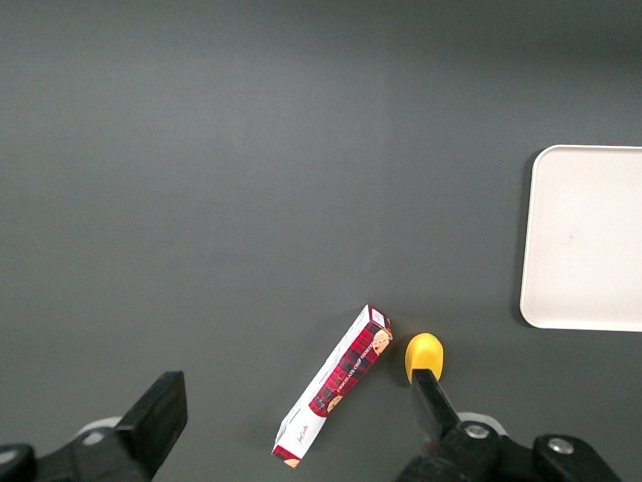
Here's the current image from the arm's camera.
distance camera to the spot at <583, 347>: 586 millimeters
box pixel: <337, 386>
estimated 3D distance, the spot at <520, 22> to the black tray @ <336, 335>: no black tray in view
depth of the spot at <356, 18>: 542 millimeters
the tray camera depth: 567 millimeters
